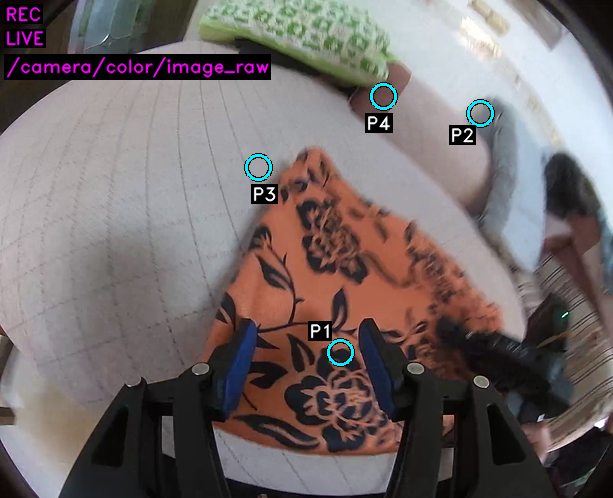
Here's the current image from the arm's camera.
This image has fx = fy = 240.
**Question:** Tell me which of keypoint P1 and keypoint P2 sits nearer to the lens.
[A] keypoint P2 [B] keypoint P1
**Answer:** [B] keypoint P1

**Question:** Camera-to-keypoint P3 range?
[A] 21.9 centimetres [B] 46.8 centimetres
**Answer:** [A] 21.9 centimetres

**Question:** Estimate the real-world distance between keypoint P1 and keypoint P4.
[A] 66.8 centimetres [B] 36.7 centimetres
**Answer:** [A] 66.8 centimetres

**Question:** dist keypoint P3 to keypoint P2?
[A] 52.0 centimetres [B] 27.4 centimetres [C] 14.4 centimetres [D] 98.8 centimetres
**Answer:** [D] 98.8 centimetres

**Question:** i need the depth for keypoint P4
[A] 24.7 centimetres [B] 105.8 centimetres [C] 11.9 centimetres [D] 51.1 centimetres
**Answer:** [D] 51.1 centimetres

